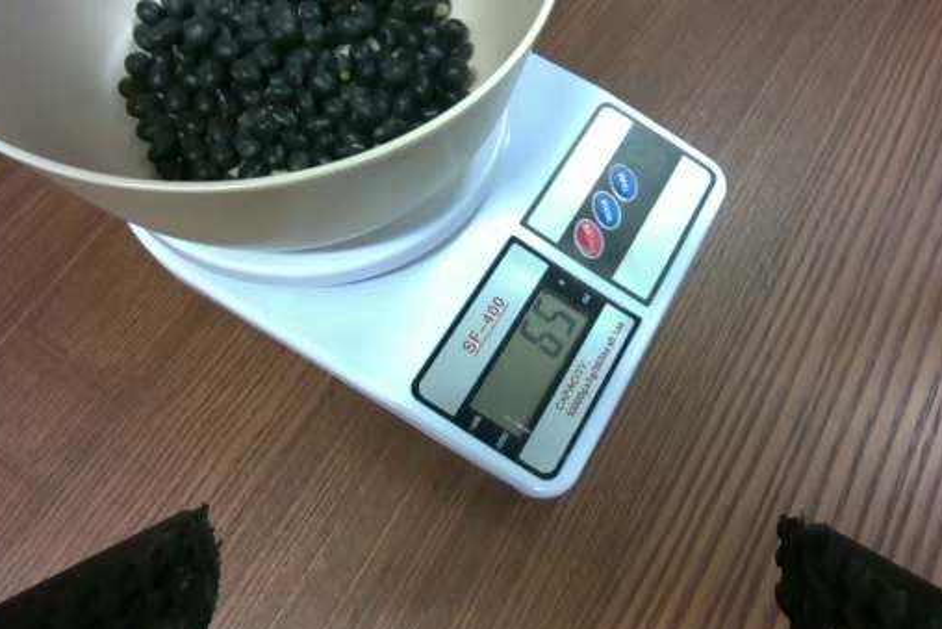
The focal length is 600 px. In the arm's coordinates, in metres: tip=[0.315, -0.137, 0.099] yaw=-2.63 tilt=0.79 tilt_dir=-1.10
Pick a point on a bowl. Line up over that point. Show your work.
Bowl: pixel (21, 73)
Where the gripper would land: (490, 547)
Error right in the picture ~ -0.140 m
Error up in the picture ~ 0.127 m
Picture right, in the arm's axes = (cos(yaw), sin(yaw)) = (cos(-2.63), sin(-2.63)) = (-0.872, -0.490)
Picture up, in the arm's axes = (-sin(yaw), cos(yaw)) = (0.490, -0.872)
Move = error right * picture right + error up * picture up = -0.140 * (-0.872, -0.490) + 0.127 * (0.490, -0.872) = (0.184, -0.042) m
New position = tip + move = (0.315, -0.137) + (0.184, -0.042) = (0.499, -0.179) m
Distance to move = sqrt(0.184**2 + (-0.042)**2) = 0.189 m
Lined up already (within 0.02 m)? 0.189 >= 0.02, so no
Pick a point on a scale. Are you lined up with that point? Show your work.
Scale: pixel (483, 312)
Where the gripper would land: (490, 547)
Error right in the picture ~ -0.005 m
Error up in the picture ~ 0.077 m
Picture right, in the arm's axes = (cos(yaw), sin(yaw)) = (cos(-2.63), sin(-2.63)) = (-0.872, -0.490)
Picture up, in the arm's axes = (-sin(yaw), cos(yaw)) = (0.490, -0.872)
Move = error right * picture right + error up * picture up = -0.005 * (-0.872, -0.490) + 0.077 * (0.490, -0.872) = (0.042, -0.065) m
New position = tip + move = (0.315, -0.137) + (0.042, -0.065) = (0.357, -0.202) m
Distance to move = sqrt(0.042**2 + (-0.065)**2) = 0.077 m
Lined up (within 0.02 m)? 0.077 >= 0.02, so no
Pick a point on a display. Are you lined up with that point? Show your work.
Display: pixel (520, 379)
Where the gripper would land: (490, 547)
Error right in the picture ~ 0.009 m
Error up in the picture ~ 0.055 m
Picture right, in the arm's axes = (cos(yaw), sin(yaw)) = (cos(-2.63), sin(-2.63)) = (-0.872, -0.490)
Picture up, in the arm's axes = (-sin(yaw), cos(yaw)) = (0.490, -0.872)
Move = error right * picture right + error up * picture up = 0.009 * (-0.872, -0.490) + 0.055 * (0.490, -0.872) = (0.019, -0.052) m
New position = tip + move = (0.315, -0.137) + (0.019, -0.052) = (0.334, -0.189) m
Distance to move = sqrt(0.019**2 + (-0.052)**2) = 0.055 m
Lined up (within 0.02 m)? 0.055 >= 0.02, so no
